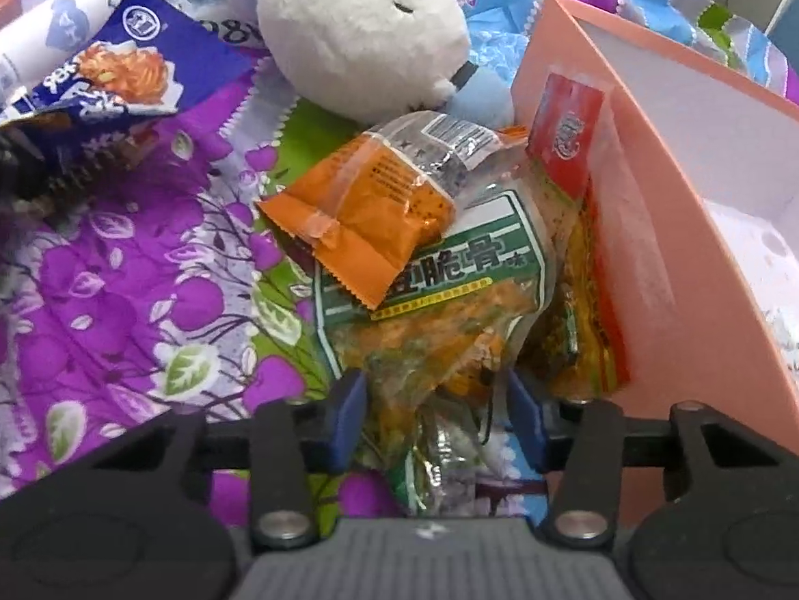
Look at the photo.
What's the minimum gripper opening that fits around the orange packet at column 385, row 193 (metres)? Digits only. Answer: 0.088
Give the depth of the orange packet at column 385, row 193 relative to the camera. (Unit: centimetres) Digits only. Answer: 21.7
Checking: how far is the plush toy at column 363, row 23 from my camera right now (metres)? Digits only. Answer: 0.237
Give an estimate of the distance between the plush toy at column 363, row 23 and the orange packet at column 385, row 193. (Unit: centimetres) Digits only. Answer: 9.4
